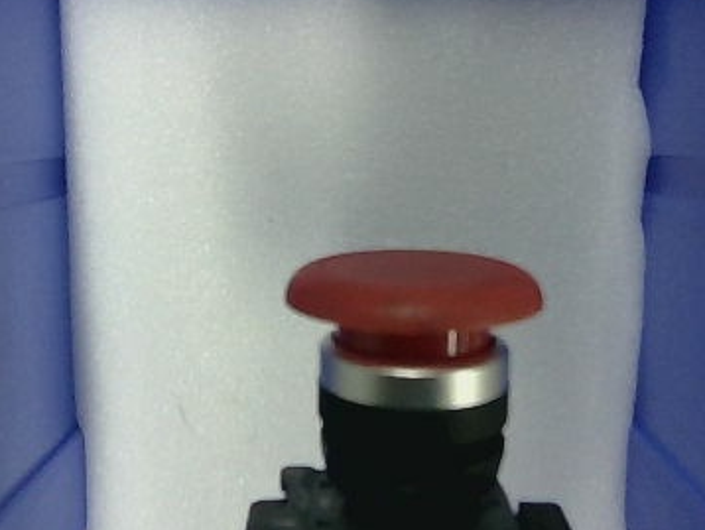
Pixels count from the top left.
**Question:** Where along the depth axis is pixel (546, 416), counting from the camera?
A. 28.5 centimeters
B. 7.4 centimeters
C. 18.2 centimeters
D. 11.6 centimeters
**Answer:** A

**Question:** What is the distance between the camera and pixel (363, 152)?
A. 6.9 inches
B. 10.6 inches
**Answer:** B

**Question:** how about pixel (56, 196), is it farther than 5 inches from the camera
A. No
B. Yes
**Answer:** B

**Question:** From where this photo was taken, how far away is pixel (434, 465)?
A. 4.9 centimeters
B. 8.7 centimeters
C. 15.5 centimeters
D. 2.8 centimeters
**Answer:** C

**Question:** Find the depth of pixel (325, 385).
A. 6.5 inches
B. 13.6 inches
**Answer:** A

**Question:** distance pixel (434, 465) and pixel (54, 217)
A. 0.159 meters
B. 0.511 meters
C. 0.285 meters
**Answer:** A

